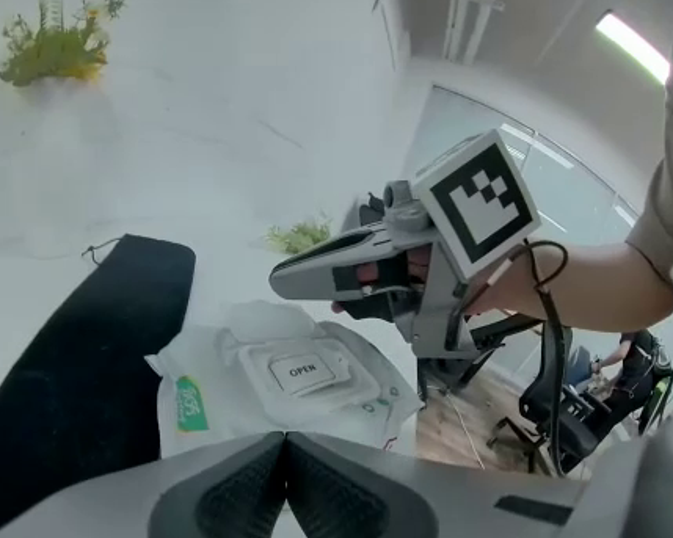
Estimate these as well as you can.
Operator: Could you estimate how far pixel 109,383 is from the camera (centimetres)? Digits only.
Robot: 9.6
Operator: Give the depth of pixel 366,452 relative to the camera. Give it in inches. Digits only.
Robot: 2.9
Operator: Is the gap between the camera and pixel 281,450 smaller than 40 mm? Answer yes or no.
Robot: no
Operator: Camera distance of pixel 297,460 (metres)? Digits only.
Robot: 0.077
